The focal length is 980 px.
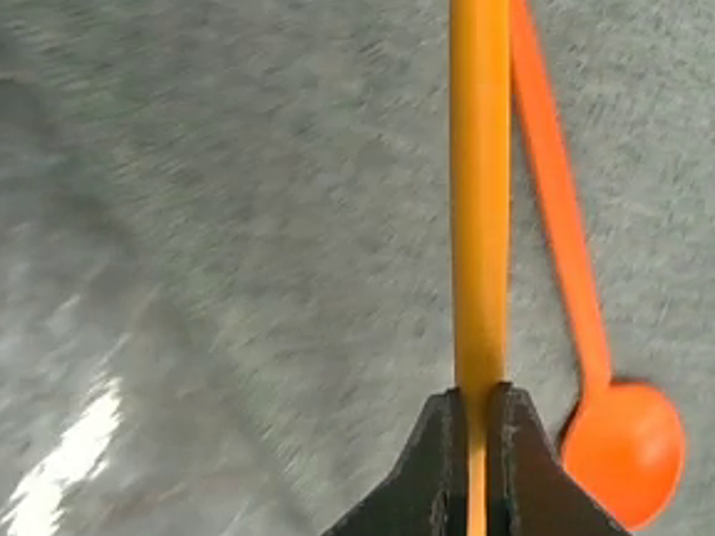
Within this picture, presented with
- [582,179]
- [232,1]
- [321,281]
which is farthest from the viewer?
[582,179]

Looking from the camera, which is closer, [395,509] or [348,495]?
[395,509]

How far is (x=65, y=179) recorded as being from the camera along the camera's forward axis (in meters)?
0.155

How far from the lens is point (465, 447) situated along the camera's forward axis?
0.120 m

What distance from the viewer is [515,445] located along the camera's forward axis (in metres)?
0.115

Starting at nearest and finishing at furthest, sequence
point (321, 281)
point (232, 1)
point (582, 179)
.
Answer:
1. point (232, 1)
2. point (321, 281)
3. point (582, 179)

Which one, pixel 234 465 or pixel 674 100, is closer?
pixel 234 465

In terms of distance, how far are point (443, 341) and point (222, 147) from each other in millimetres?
74

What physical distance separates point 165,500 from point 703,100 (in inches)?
6.04

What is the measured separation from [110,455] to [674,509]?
20.9 centimetres

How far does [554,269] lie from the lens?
0.226 m

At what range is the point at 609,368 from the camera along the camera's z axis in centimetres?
25.3

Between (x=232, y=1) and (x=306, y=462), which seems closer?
(x=232, y=1)

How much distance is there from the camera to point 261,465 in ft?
0.667

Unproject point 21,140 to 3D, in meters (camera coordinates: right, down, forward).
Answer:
(-0.048, -0.018, 0.149)

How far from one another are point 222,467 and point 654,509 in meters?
0.139

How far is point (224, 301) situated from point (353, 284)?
0.028m

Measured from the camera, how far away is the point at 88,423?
6.94 inches

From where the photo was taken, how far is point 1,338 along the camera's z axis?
0.161m

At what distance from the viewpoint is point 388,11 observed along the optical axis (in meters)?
0.172

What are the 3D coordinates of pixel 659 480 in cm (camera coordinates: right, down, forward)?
(8.7, 6.1, 27.0)

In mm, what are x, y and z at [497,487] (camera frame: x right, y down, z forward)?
(15, 24, 103)

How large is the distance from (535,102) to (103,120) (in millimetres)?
86
